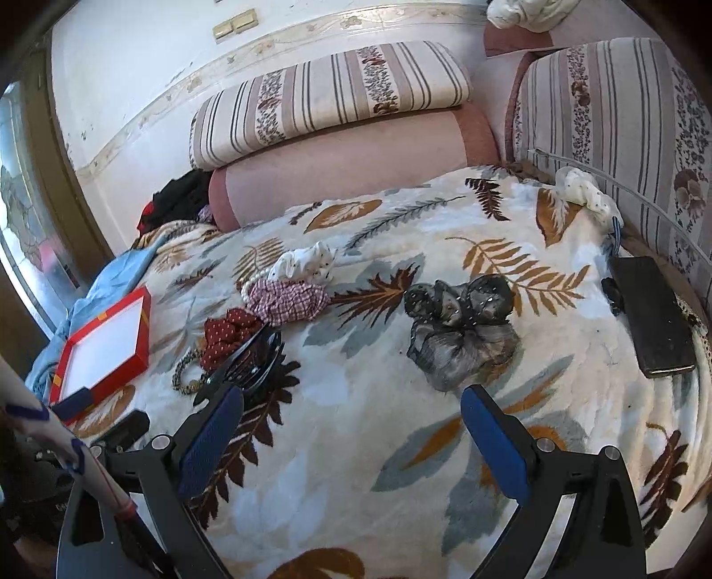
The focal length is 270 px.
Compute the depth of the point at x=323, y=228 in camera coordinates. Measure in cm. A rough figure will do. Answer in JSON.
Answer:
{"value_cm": 47}
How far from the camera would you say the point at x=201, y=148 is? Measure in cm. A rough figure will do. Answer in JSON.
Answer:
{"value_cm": 56}
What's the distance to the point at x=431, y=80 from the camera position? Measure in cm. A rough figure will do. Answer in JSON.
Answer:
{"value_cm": 44}
